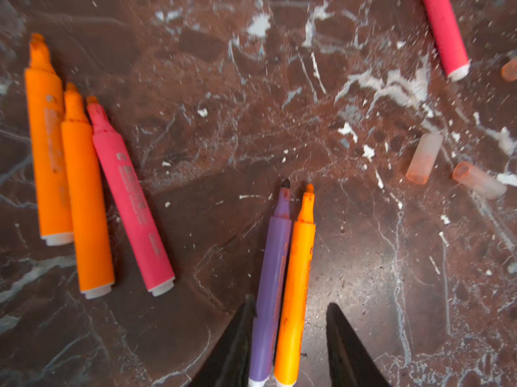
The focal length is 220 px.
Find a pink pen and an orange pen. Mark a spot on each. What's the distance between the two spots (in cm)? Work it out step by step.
Pink pen: at (149, 252), depth ≈ 12.9 cm
Orange pen: at (43, 84), depth ≈ 13.0 cm
Offset across the image ≈ 11.3 cm
Depth offset = 13.0 - 12.9 = 0.1 cm
Total distance = √(offset across the image² + depth offset²) = √(11.3² + 0.1²) = 11.3 cm
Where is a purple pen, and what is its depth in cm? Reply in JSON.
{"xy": [278, 235], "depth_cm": 14.3}
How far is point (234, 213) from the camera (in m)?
0.152
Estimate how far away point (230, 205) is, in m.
0.152
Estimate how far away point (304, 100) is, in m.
0.167
